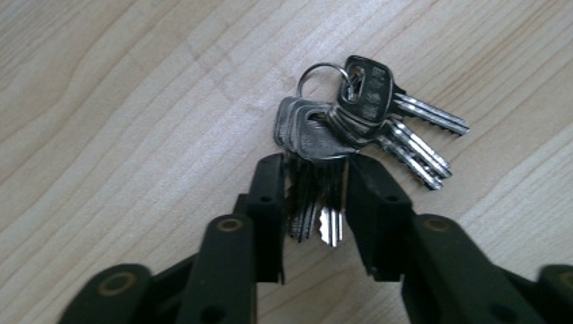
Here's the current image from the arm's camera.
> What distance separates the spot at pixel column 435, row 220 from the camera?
0.071 m
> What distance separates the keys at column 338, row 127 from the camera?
0.089 m
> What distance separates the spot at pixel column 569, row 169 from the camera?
0.109 m
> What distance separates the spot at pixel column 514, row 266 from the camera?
0.111 m
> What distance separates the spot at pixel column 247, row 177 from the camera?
0.111 m
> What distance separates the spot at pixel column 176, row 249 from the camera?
0.113 m
